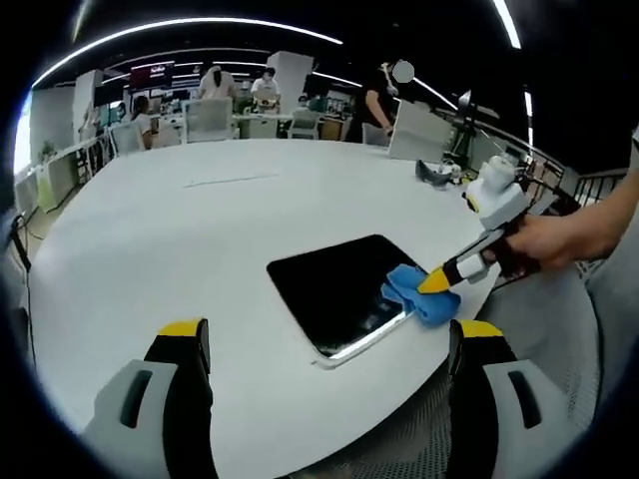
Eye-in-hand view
Point [433, 109] lies at roughly 482.8 cm from the camera.
The camera's distance to point [172, 132] comes out to 172.8 cm.
The range from the camera to point [166, 338] is 6.8 cm.
